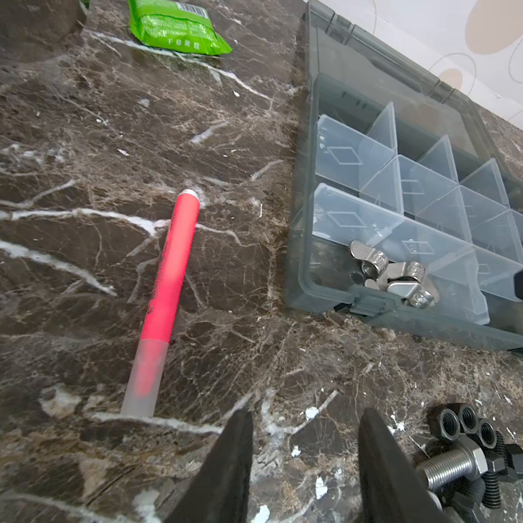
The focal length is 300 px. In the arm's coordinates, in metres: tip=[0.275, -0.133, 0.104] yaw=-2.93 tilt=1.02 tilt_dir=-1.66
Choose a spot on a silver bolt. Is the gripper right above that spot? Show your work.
Silver bolt: at (450, 466)
Going straight down, the gripper lands at: (229, 428)
Error right in the image ≈ 0.154 m
Error up in the image ≈ -0.025 m
Image right, in the arm's axes = (cos(yaw), sin(yaw)) = (cos(-2.93), sin(-2.93)) = (-0.978, -0.210)
Image up, in the arm's axes = (-sin(yaw), cos(yaw)) = (0.210, -0.978)
Move = error right × image right + error up × image up = 0.154 × (-0.978, -0.210) + (-0.025) × (0.210, -0.978) = (-0.156, -0.008) m
Target = tip + move = (0.275, -0.133) + (-0.156, -0.008) = (0.119, -0.141) m
Distance to move = √((-0.156)² + (-0.008)²) = 0.156 m
Lined up (within 0.02 m)? 0.156 ≥ 0.02, so no
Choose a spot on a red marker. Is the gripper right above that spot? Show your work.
Red marker: at (169, 290)
Going straight down, the gripper lands at: (229, 428)
Error right in the image ≈ -0.047 m
Error up in the image ≈ 0.067 m
Image right, in the arm's axes = (cos(yaw), sin(yaw)) = (cos(-2.93), sin(-2.93)) = (-0.978, -0.210)
Image up, in the arm's axes = (-sin(yaw), cos(yaw)) = (0.210, -0.978)
Move = error right × image right + error up × image up = -0.047 × (-0.978, -0.210) + 0.067 × (0.210, -0.978) = (0.060, -0.056) m
Target = tip + move = (0.275, -0.133) + (0.060, -0.056) = (0.335, -0.189) m
Distance to move = √(0.060² + (-0.056)²) = 0.082 m
Lined up (within 0.02 m)? 0.082 ≥ 0.02, so no
